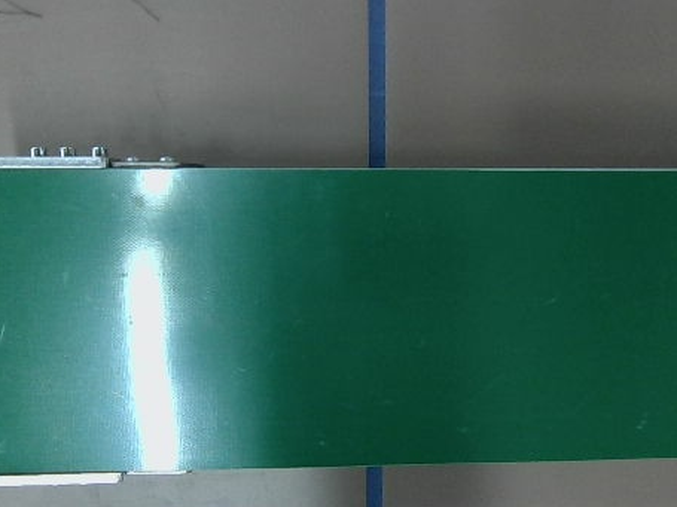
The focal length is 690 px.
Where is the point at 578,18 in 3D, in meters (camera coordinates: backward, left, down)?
(-0.401, -0.139, -0.136)

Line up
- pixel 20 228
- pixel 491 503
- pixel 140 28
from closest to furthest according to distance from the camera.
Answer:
pixel 20 228, pixel 140 28, pixel 491 503

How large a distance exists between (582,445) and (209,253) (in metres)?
0.215

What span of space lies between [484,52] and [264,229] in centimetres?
17.1

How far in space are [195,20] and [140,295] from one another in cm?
16.2

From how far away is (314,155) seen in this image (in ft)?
1.321

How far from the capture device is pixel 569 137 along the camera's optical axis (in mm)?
407

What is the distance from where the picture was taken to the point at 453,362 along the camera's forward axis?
0.347 m

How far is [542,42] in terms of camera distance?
40.1 centimetres

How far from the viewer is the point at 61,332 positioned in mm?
339

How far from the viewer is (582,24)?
0.401m

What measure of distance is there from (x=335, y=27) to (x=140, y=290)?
184 millimetres

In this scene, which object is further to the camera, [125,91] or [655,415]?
[125,91]

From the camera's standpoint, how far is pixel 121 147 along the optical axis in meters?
0.399

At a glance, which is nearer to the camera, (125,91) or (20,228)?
(20,228)

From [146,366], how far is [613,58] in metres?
0.314

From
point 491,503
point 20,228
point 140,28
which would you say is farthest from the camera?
point 491,503

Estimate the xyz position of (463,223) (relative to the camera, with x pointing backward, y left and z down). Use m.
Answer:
(-0.342, -0.062, -0.015)

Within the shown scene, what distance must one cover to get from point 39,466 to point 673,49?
41.8cm

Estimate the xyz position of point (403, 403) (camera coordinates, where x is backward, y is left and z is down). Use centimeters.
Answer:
(-34.8, -3.3, 7.7)

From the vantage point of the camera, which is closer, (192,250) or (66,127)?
(192,250)

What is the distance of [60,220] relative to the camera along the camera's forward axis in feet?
1.097

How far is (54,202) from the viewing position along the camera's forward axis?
0.333 metres
